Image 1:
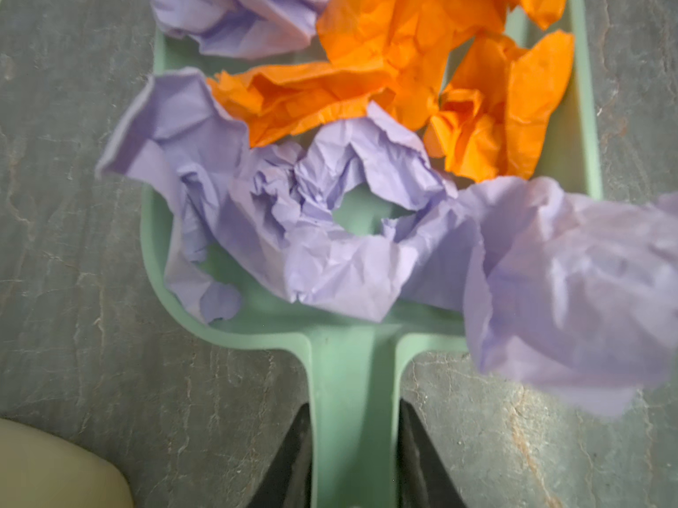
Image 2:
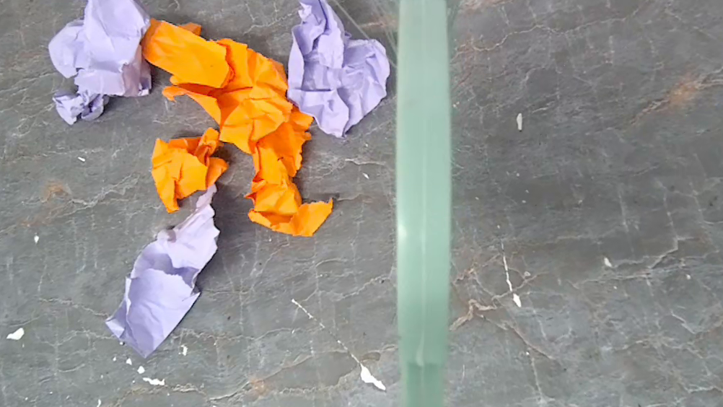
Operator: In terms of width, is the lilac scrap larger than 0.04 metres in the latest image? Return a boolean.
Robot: true
